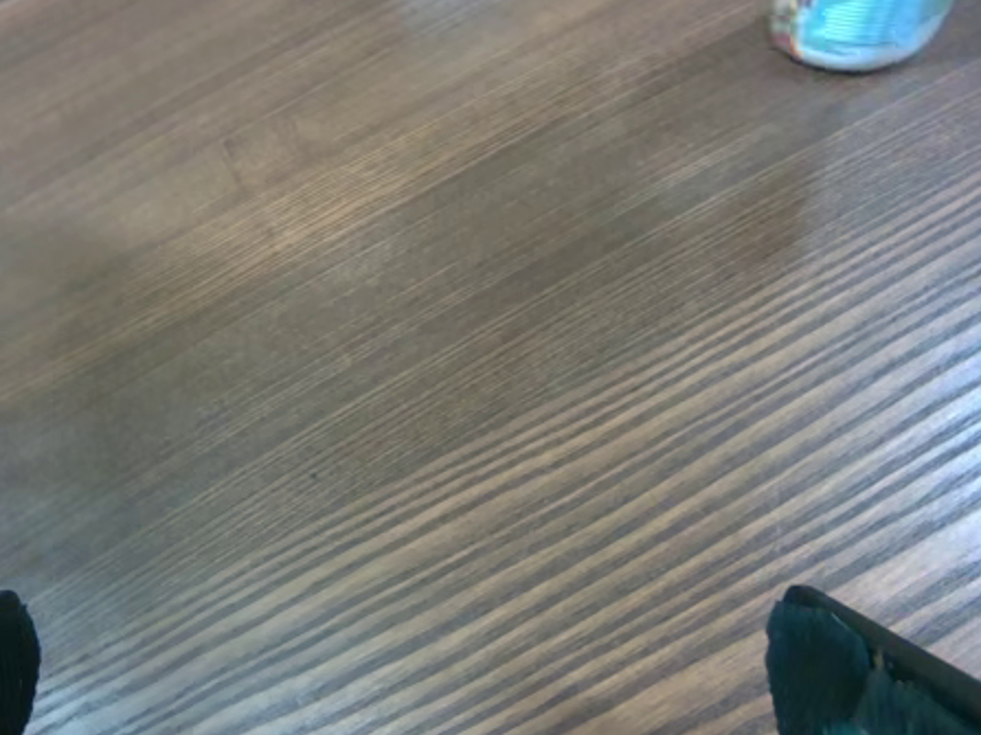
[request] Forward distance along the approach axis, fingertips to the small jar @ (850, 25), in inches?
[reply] 9.5 inches
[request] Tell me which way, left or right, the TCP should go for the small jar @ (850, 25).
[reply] right
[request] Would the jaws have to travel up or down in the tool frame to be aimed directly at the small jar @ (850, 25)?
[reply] up
